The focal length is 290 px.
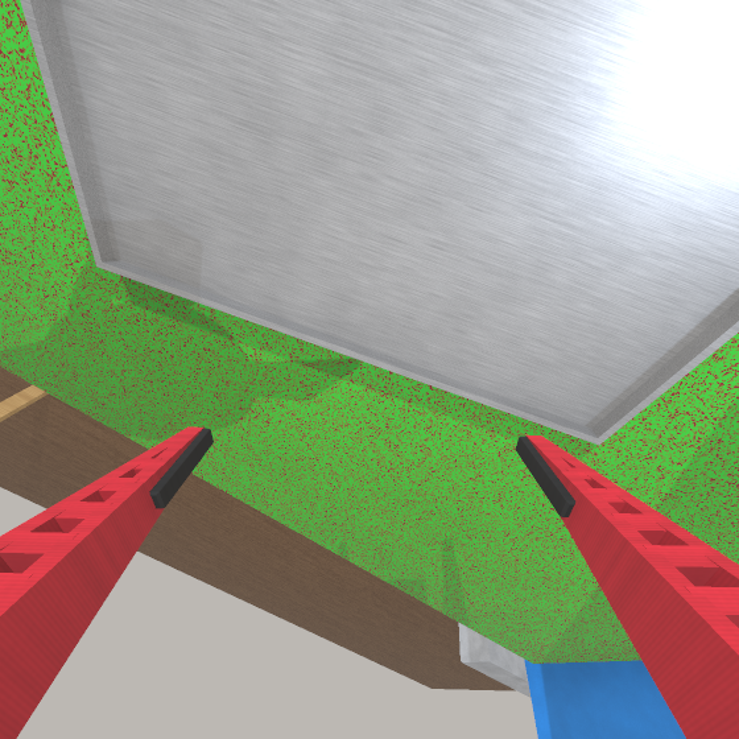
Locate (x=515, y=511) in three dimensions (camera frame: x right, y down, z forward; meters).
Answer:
(0.109, 0.106, 0.217)

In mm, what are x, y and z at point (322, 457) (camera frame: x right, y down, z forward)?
(-36, 68, 224)

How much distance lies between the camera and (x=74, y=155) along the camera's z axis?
12.3 centimetres

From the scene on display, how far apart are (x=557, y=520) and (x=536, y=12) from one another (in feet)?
0.871

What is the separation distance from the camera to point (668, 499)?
182 millimetres

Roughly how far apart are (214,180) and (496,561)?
0.341m

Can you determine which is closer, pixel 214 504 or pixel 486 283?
pixel 486 283

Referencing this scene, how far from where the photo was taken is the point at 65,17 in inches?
4.06

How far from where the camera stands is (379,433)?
0.648 ft

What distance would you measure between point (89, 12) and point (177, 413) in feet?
0.688

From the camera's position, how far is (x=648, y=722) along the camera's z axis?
29.6 cm

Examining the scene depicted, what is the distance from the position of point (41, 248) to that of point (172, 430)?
0.473 feet

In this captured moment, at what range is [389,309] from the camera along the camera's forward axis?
0.142 metres

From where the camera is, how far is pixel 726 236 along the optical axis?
103 millimetres

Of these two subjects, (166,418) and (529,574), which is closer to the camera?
(166,418)

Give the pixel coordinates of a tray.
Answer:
(422,181)

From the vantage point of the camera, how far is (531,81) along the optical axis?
91 millimetres

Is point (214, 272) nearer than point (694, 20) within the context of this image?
No
